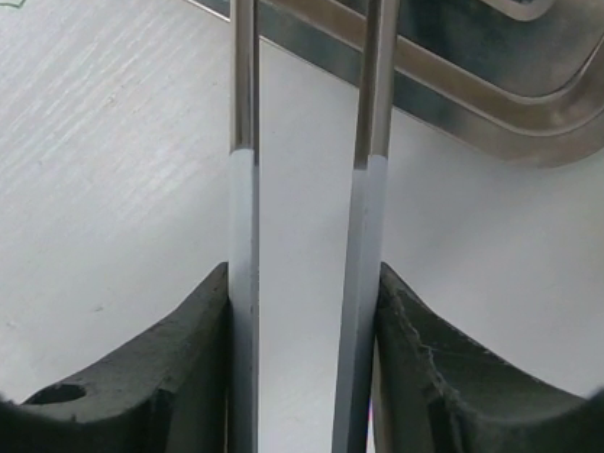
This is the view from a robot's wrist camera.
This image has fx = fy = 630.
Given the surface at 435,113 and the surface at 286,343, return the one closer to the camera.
the surface at 435,113
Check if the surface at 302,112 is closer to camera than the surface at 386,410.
no
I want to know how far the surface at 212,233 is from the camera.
21.7 centimeters
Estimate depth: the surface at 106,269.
22.1 centimeters
